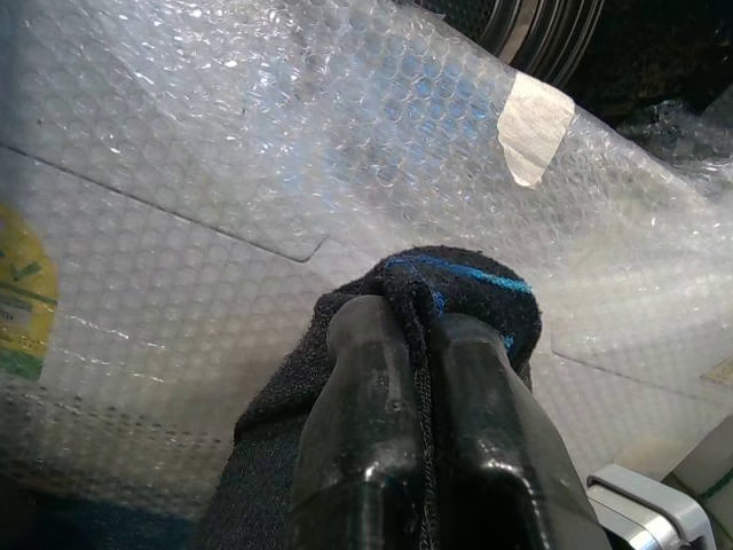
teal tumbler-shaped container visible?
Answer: No.
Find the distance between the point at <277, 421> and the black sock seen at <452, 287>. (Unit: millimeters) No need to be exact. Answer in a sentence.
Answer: It's about 53mm.
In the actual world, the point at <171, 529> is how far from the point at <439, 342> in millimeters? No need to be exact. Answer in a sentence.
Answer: They're about 255mm apart.
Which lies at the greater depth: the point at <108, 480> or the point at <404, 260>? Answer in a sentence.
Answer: That's the point at <108, 480>.
